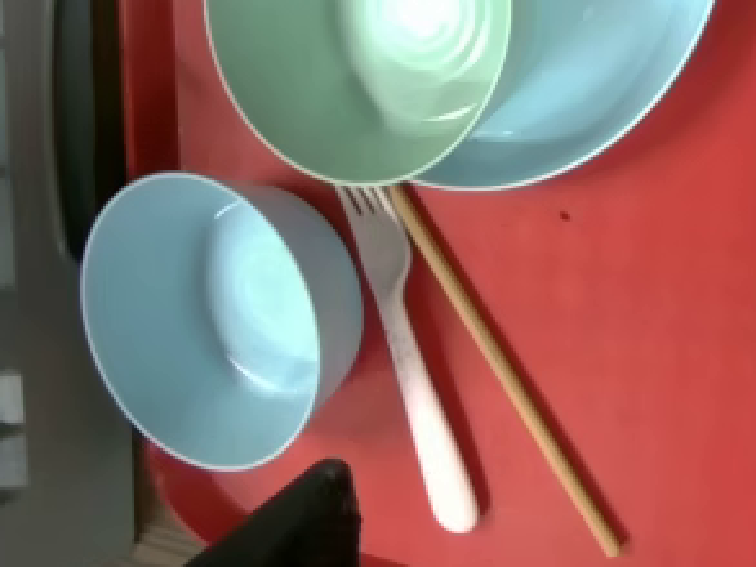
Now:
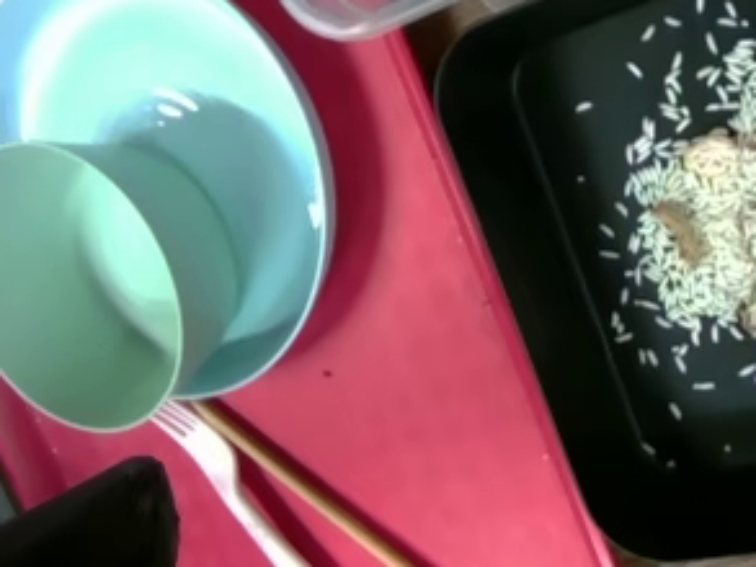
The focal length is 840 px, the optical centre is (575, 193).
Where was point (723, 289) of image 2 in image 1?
out of view
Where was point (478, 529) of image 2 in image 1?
[651, 441]
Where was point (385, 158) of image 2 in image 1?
out of view
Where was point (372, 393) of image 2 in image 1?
[606, 257]
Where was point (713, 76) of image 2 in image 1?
out of view
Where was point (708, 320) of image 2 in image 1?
out of view
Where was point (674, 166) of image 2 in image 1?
out of view
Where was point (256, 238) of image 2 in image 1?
[561, 41]
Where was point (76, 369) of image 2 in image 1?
[290, 93]
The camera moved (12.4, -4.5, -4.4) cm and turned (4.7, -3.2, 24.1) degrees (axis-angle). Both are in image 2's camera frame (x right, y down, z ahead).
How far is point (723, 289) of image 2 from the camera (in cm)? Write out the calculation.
Match in image 1: out of view, so can't triangulate
Estimated depth ~ 28.6 cm
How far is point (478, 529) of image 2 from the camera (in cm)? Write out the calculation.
Match in image 1: (651, 441)
Lens distortion: small
Corrected for the turn = (651, 441) rotated by (-4.7, 3.2, -24.1) degrees = (813, 454)
Disparity in x = 813 - 478 = 335 px
Pixels from centre = 813 - 575 = 238 px
Depth = (focal length * move right - pixels from centre * move ahead) / disparity = (840 * 12.4 - 238 * (-4.4)) / 335 = (10416 - (-1047.2)) / 335 = 11463.2 / 335 = 34.2 cm
